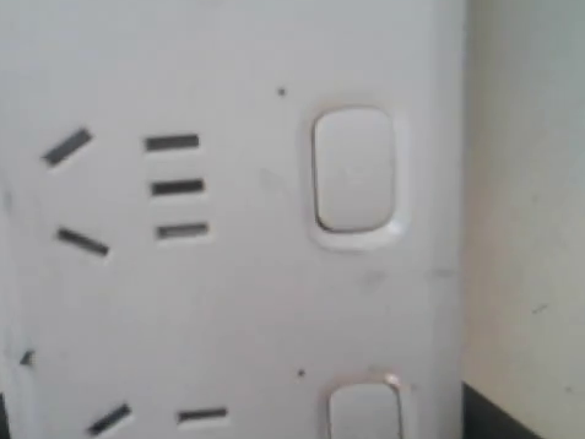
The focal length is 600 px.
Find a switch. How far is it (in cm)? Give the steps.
Position in the image: (353, 137)
Edge pixels: (354, 108), (354, 231)
Apparent span = 231 - 108 = 123 px
True span ≈ 1.5 cm
Distance = focal length * true span / apparent span = 600 * 1.5 / 123 = 7.3 cm
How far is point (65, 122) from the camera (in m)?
0.073
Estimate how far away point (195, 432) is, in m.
0.084
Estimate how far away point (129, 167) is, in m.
0.075
